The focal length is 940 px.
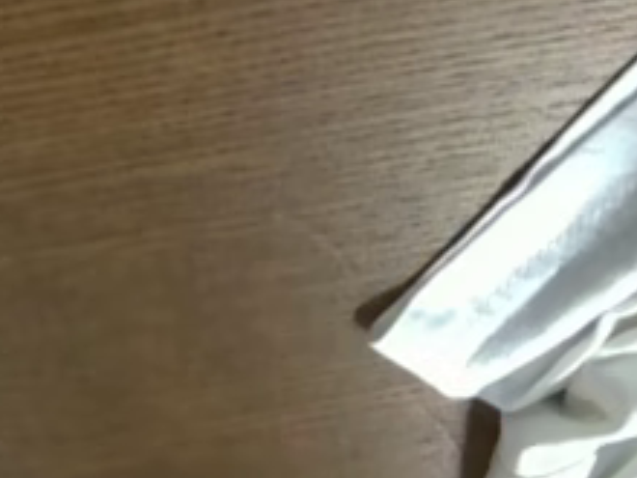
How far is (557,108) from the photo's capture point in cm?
19.4

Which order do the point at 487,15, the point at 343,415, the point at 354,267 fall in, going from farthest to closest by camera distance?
the point at 343,415, the point at 354,267, the point at 487,15

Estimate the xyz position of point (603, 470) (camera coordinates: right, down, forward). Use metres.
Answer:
(0.068, 0.055, 0.229)

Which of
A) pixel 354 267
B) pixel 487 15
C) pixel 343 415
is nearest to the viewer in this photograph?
pixel 487 15

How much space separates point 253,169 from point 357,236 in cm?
2.8

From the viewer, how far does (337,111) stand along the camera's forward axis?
7.33 inches

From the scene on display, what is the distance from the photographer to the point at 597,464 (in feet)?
0.749

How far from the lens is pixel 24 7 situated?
0.165 m

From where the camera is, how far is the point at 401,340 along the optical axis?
8.38 inches

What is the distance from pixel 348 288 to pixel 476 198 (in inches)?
1.33

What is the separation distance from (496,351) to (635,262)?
0.121ft

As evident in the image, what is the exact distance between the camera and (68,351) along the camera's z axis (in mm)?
205

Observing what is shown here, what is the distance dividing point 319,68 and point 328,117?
10 millimetres

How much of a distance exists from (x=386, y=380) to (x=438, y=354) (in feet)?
0.052

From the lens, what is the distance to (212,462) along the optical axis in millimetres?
229

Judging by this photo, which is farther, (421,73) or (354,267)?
(354,267)

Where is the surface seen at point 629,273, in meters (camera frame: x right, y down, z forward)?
(0.066, 0.007, 0.202)

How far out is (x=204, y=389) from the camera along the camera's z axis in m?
0.217

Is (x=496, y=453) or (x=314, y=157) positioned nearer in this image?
(x=314, y=157)

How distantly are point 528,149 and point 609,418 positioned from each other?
0.066m

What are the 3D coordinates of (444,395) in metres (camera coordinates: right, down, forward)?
(0.030, 0.038, 0.230)

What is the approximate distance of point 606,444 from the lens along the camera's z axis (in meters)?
0.225
